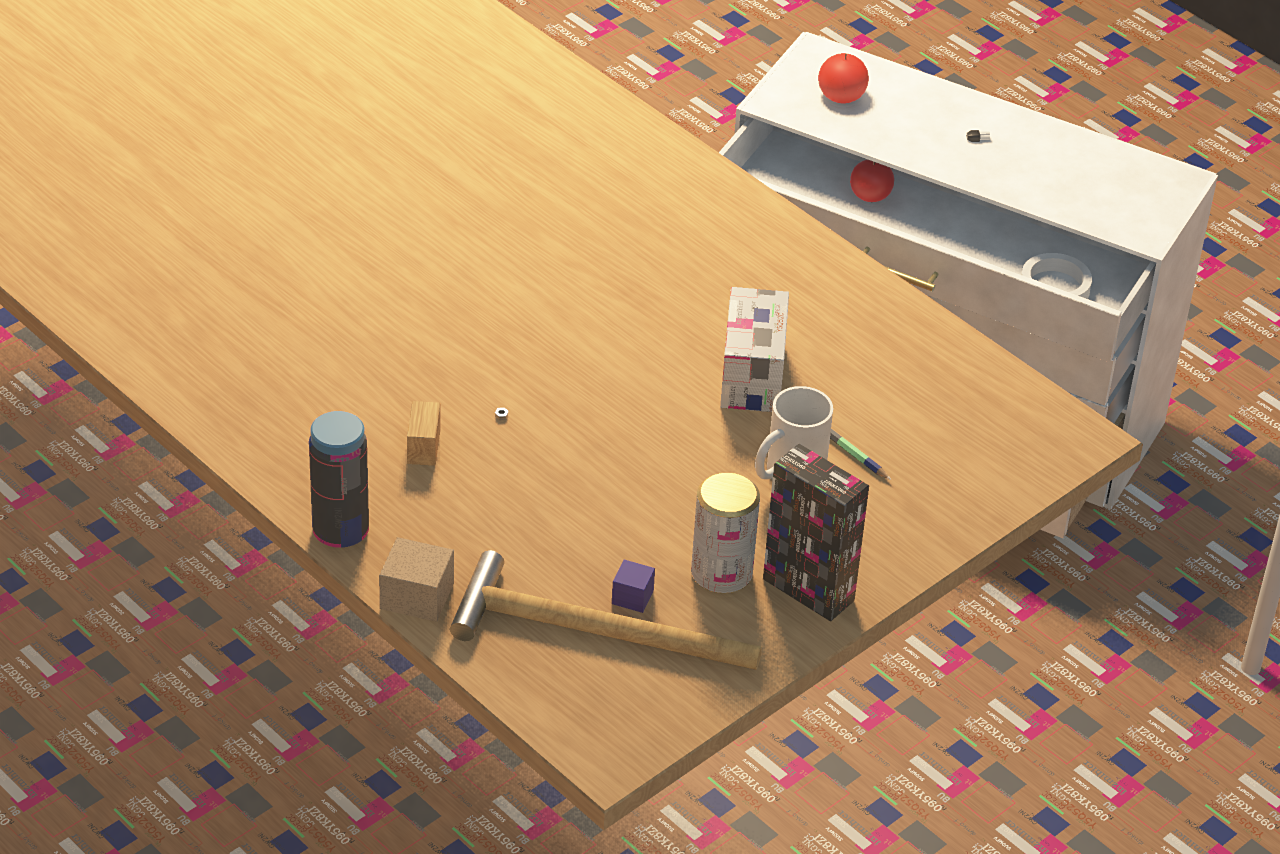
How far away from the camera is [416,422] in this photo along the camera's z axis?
3.415m

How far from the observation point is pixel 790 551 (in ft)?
10.700

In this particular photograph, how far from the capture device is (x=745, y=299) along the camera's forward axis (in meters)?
3.530

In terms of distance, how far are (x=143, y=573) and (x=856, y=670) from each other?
1.036 m

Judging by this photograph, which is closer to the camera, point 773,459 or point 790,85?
point 773,459

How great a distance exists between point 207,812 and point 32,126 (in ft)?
3.164

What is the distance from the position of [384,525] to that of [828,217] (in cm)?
125.5

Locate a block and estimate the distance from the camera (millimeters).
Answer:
(423, 433), 3402 millimeters

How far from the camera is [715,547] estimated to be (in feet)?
10.671

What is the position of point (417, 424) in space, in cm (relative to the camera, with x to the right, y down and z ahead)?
(-24.4, -0.3, 341.3)

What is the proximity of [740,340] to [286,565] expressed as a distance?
4.089ft

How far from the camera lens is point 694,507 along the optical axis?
11.142 ft

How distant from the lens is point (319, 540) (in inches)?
130.90

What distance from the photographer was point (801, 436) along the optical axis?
3367 millimetres

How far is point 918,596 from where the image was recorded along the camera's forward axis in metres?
3.313

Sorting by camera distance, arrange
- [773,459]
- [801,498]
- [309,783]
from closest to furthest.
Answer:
[801,498] → [773,459] → [309,783]

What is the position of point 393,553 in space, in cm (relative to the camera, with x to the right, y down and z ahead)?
(-25.8, 13.2, 325.2)

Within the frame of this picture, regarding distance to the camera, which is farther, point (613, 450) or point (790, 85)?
point (790, 85)
